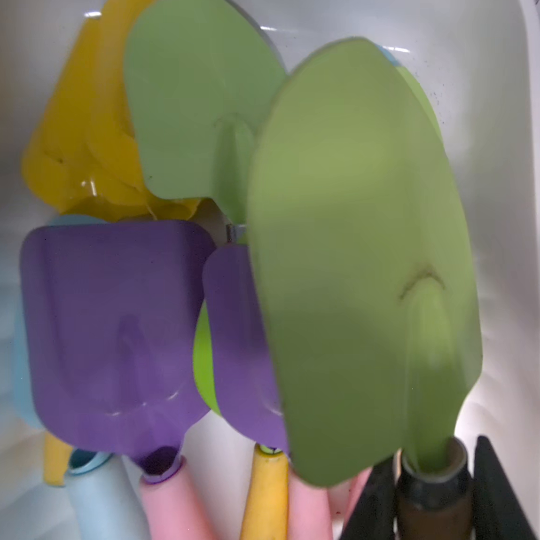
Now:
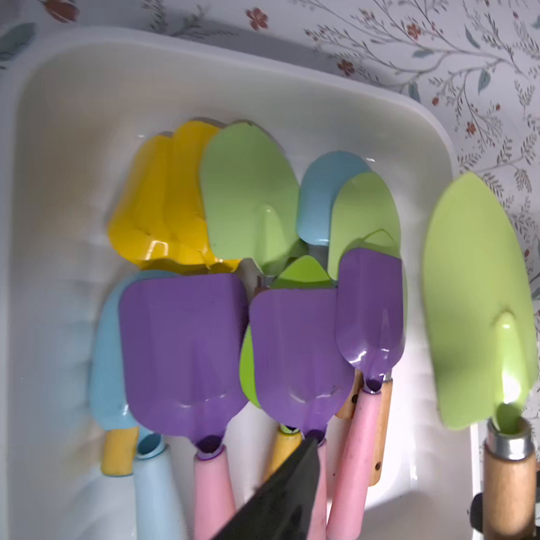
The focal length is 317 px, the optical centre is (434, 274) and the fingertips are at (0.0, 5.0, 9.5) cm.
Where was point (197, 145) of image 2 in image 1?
[126, 26]
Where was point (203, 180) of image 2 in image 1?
[127, 78]
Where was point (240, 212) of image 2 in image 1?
[190, 129]
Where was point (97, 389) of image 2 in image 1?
[17, 378]
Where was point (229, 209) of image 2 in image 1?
[170, 123]
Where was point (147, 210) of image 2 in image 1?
[59, 126]
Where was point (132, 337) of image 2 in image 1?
[36, 312]
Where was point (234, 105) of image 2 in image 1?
out of view
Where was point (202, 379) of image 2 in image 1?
[135, 375]
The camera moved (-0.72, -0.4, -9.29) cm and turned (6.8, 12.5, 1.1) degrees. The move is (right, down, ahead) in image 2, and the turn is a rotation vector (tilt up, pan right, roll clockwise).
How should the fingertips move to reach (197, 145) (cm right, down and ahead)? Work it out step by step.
Same point in image 1: (126, 26)
Lens distortion: small
Corrected for the turn = (126, 26) rotated by (-6.8, -12.5, -1.1) degrees = (-10, 31)
Disparity in x = -10 - 197 = -207 px
Pixels from centre = -10 - 434 = -444 px
Depth = (focal length * move right - pixels from centre * move ahead) / disparity = (317 * (-0.72) - (-444) * (-9.29)) / (-207) = (-228.24 - 4124.76) / (-207) = -4353 / (-207) = 21.0 cm
Right of the camera: about -15.7 cm
Down from the camera: about -8.0 cm
From the fingertips = (right, down, depth) - fingertips = (-15.7, -8.0, 21.0) - (0.0, 5.0, 9.5) = (-15.7, -13.0, 11.5) cm
Would closing now pinch that exact spot? no
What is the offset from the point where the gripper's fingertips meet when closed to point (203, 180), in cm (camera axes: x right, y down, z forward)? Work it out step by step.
Same point in image 1: (127, 78)
Lens distortion: small
Corrected for the turn = (127, 78) rotated by (-6.8, -12.5, -1.1) degrees = (-16, 88)
Disparity in x = -16 - 203 = -219 px
Pixels from centre = -16 - 434 = -450 px
Depth = (focal length * move right - pixels from centre * move ahead) / disparity = (317 * (-0.72) - (-450) * (-9.29)) / (-219) = (-228.24 - 4180.5) / (-219) = -4408.74 / (-219) = 20.1 cm
Right of the camera: about -14.7 cm
Down from the camera: about -5.6 cm
From the fingertips = (right, down, depth) - fingertips = (-14.7, -5.6, 20.1) - (0.0, 5.0, 9.5) = (-14.7, -10.6, 10.6) cm
Would closing now pinch that exact spot? no
